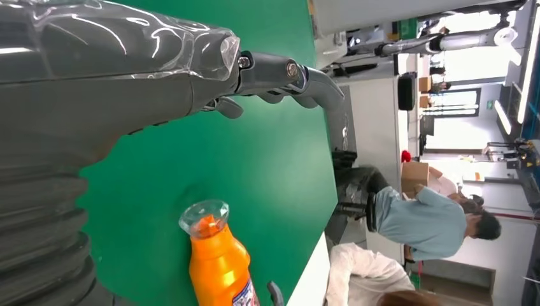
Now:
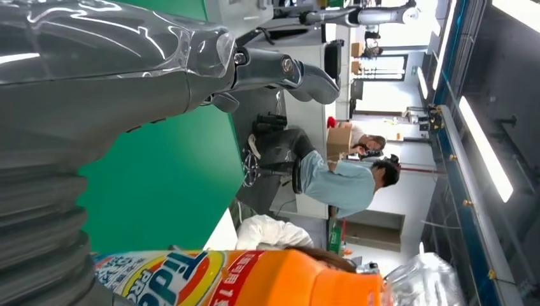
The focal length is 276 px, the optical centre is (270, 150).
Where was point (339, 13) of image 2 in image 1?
[419, 41]
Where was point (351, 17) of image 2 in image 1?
[433, 44]
